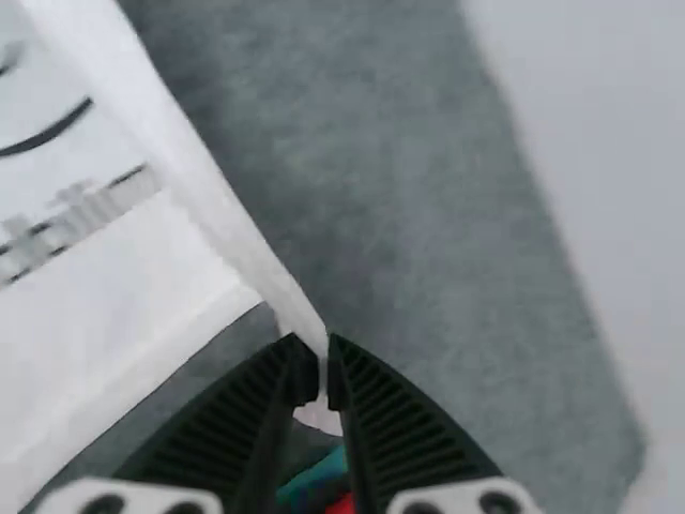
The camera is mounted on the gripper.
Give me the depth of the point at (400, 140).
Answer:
27.9 cm
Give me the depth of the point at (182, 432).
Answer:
8.7 cm
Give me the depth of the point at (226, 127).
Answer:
21.5 cm
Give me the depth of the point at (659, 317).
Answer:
36.2 cm
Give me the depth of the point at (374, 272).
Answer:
27.4 cm
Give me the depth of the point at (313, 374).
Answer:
12.3 cm
